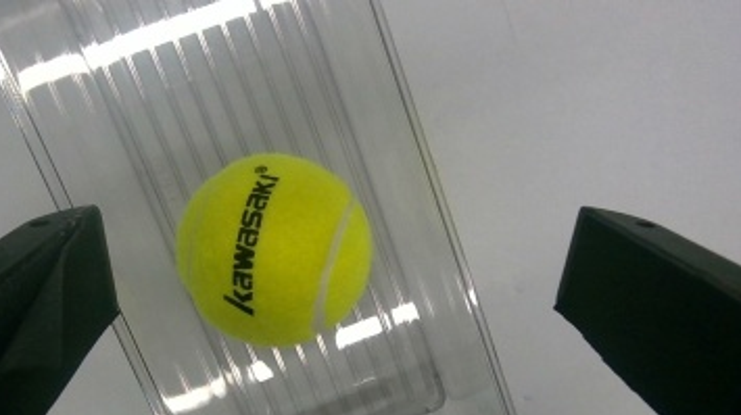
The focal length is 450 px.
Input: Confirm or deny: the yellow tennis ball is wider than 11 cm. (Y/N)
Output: N.
